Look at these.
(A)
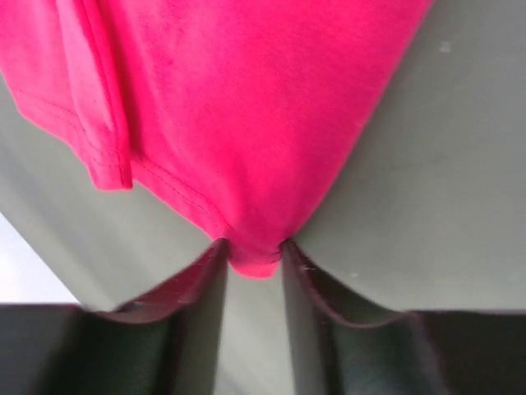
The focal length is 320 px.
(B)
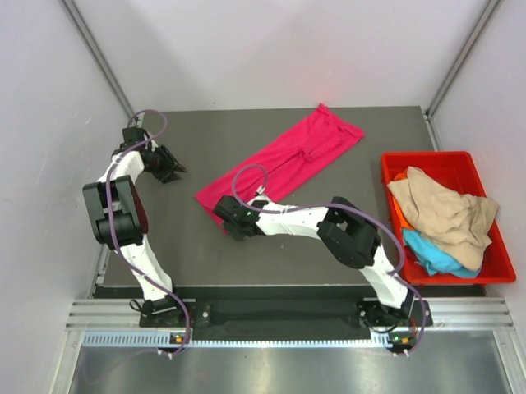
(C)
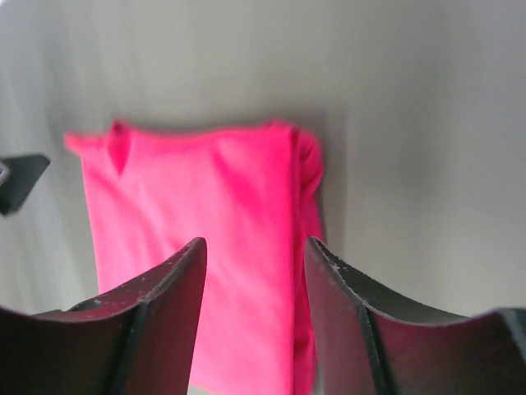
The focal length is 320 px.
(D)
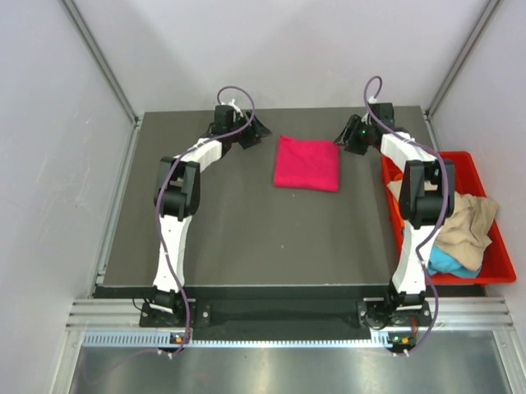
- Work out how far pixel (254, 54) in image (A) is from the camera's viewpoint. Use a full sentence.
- Measured from the camera, pixel (254, 54) in image (A) is 0.101 m away.
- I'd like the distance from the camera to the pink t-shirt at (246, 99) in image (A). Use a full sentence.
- Along the camera's viewing axis, the pink t-shirt at (246, 99) in image (A) is 0.111 m out.
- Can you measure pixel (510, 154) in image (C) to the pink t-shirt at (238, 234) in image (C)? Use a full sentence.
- The vector from pixel (510, 154) in image (C) to the pink t-shirt at (238, 234) in image (C) has a length of 0.144 m.
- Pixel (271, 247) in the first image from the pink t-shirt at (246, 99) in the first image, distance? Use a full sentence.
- The distance from pixel (271, 247) in the first image to the pink t-shirt at (246, 99) in the first image is 0.065 m.
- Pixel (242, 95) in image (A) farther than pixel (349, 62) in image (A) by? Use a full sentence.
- Subtracting the depth of pixel (349, 62) in image (A) from that of pixel (242, 95) in image (A) gives 0.021 m.
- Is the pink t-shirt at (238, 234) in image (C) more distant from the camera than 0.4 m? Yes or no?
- No
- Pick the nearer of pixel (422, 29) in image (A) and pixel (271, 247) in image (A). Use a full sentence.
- Comparing how far pixel (422, 29) in image (A) and pixel (271, 247) in image (A) are from the camera, the nearer is pixel (422, 29) in image (A).
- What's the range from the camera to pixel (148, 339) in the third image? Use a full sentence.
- The camera is separated from pixel (148, 339) in the third image by 0.071 m.
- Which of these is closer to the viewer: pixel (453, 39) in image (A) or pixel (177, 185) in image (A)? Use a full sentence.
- Of pixel (453, 39) in image (A) and pixel (177, 185) in image (A), nearest the camera position is pixel (453, 39) in image (A).
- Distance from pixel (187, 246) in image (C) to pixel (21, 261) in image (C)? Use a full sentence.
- Between pixel (21, 261) in image (C) and pixel (187, 246) in image (C), the distance is 0.517 m.
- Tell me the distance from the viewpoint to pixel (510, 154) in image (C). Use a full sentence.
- In camera coordinates, pixel (510, 154) in image (C) has a depth of 0.144 m.
